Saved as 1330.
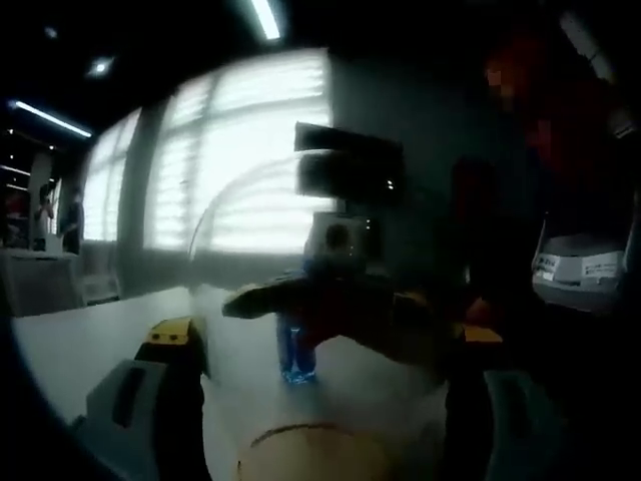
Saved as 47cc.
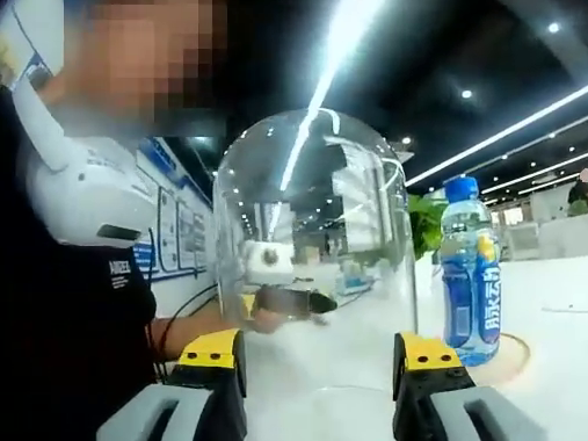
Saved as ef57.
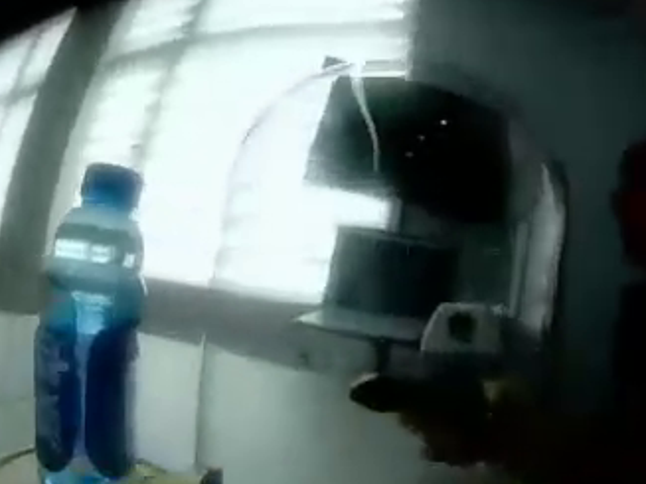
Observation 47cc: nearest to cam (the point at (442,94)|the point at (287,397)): The point at (287,397)
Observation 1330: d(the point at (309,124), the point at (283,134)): 0.6 metres
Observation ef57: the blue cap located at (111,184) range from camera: 0.2 metres
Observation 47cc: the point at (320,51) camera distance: 2.1 metres
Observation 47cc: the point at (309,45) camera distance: 2.0 metres
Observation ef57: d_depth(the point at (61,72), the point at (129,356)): 2.0 metres
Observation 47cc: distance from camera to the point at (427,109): 2.8 metres
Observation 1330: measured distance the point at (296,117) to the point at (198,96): 1.2 metres
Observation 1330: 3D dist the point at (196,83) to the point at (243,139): 1.2 metres
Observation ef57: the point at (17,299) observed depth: 1.9 metres
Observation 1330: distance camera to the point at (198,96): 1.5 metres
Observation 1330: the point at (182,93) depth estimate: 1.5 metres
